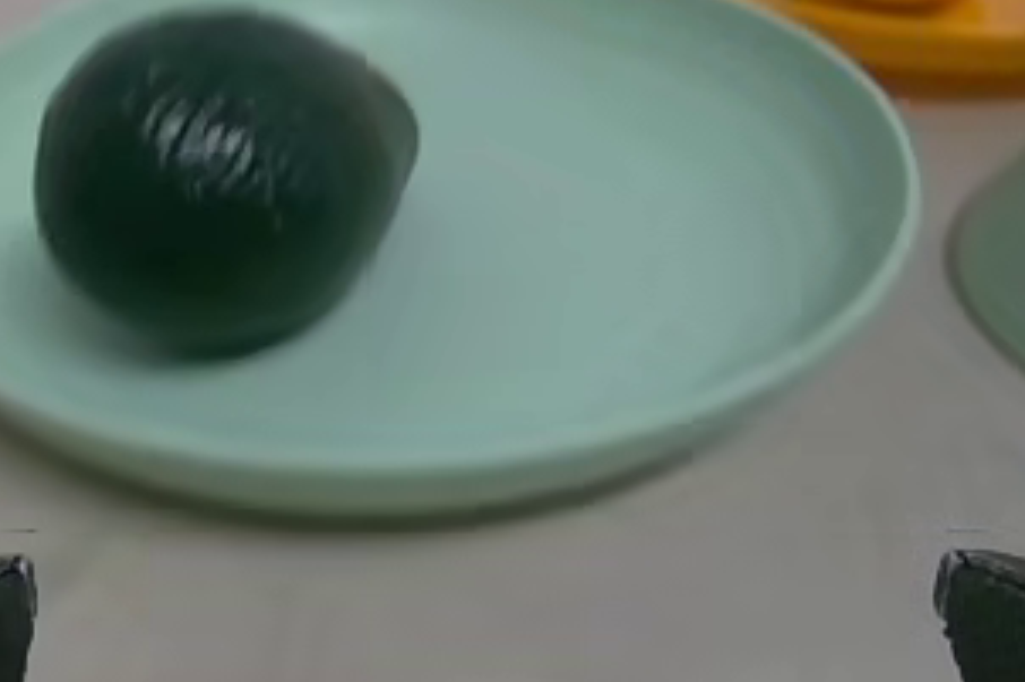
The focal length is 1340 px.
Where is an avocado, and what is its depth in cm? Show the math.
Location: (225, 157)
Edges: (52, 97), (371, 256)
Span in the image = √((371 - 52)² + (256 - 97)²) = 356 px
Real span ≈ 5.8 cm
Distance = focal length × real span / span in the image = 1340 × 5.8 / 356 = 21.8 cm
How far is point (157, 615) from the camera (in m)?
0.19
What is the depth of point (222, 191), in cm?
20.6
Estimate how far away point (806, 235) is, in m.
0.25
